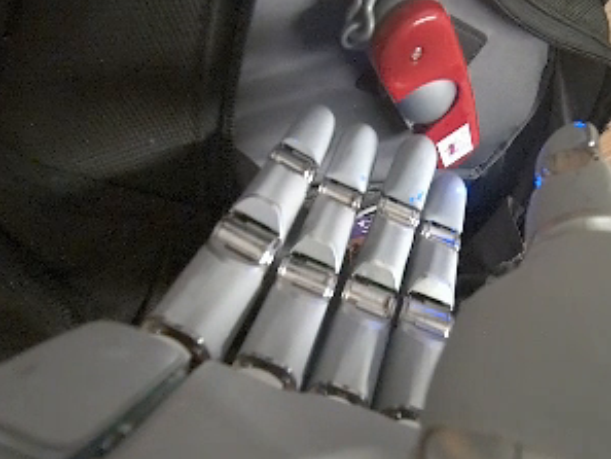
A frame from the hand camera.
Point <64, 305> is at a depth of 17cm.
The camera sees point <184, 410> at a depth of 7cm.
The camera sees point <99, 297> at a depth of 17cm.
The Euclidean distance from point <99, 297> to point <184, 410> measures 12cm.
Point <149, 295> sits 18cm from the camera.
